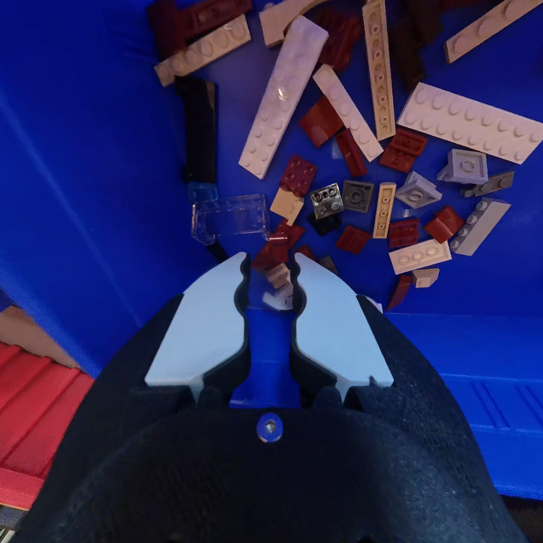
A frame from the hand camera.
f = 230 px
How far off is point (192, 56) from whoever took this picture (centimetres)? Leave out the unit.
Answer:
10.3
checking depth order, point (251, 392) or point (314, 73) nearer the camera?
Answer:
point (314, 73)
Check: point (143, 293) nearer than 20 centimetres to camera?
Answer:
Yes.
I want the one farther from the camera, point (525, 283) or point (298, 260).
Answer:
point (525, 283)
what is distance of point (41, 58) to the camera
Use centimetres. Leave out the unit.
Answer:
6.8
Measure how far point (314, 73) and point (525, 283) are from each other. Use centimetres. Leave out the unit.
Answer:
18.3
